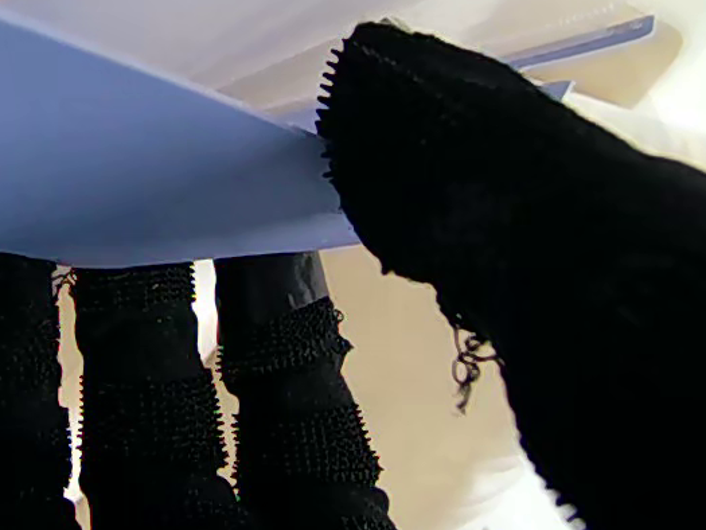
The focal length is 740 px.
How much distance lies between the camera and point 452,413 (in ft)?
1.72

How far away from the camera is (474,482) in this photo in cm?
51.8

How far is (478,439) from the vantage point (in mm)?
520

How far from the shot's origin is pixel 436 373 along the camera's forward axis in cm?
53.0

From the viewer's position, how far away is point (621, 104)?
1.753 ft

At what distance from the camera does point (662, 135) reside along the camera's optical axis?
52.7 centimetres

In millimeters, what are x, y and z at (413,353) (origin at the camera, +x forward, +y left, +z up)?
(534, -37, -59)

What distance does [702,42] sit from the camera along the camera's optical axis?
0.54 metres

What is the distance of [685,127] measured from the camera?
0.53m

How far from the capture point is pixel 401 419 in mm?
530
